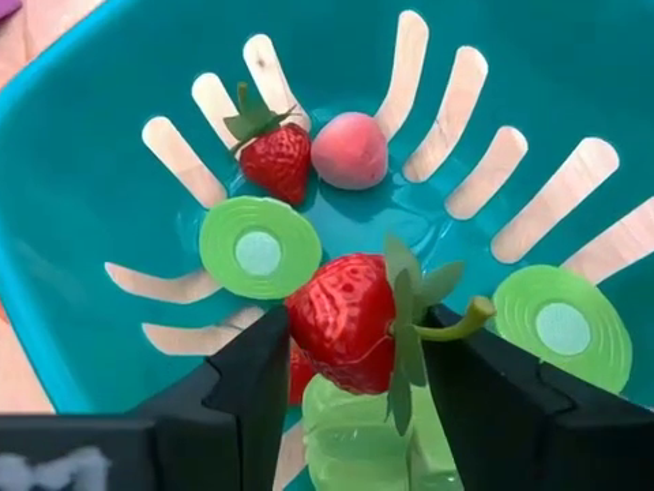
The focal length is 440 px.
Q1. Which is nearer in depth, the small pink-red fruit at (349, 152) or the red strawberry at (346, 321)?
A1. the red strawberry

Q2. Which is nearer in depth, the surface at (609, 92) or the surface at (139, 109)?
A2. the surface at (609, 92)

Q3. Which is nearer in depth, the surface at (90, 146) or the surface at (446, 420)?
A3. the surface at (446, 420)

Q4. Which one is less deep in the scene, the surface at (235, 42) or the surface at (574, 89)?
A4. the surface at (574, 89)

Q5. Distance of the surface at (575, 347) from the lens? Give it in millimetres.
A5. 151 mm

